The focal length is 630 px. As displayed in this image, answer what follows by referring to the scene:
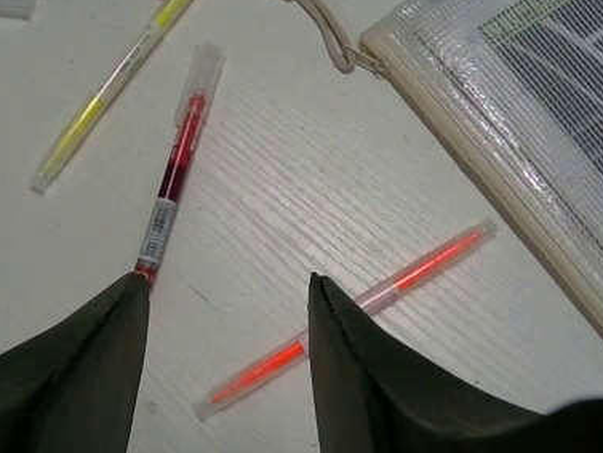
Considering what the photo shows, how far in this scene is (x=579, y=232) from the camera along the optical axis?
0.282 metres

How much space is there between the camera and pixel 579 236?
11.10 inches

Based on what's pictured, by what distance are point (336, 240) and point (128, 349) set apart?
17.1 centimetres

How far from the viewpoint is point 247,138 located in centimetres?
30.0

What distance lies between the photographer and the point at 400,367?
92 mm

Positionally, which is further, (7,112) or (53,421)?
(7,112)

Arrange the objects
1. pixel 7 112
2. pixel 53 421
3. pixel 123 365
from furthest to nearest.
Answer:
pixel 7 112, pixel 123 365, pixel 53 421

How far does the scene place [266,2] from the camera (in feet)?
1.052

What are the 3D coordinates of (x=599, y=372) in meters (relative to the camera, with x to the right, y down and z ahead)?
(0.125, 0.061, 0.273)

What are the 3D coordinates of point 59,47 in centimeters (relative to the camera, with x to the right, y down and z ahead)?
(-12.5, -9.3, 31.4)

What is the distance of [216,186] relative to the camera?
29.4 centimetres

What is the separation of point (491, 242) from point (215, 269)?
0.125m

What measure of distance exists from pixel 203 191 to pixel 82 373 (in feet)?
0.678

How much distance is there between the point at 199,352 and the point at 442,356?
0.344 ft

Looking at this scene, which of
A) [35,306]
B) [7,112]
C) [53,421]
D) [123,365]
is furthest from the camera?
[7,112]

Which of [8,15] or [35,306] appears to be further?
[8,15]

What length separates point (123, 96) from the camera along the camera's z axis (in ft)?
1.005

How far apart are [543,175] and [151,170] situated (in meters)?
0.181

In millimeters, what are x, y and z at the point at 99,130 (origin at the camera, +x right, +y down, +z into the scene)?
(-99, -47, 301)

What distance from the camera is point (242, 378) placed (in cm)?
26.7

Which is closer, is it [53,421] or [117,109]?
[53,421]

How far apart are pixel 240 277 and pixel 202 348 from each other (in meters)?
0.035

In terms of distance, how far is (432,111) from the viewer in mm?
300
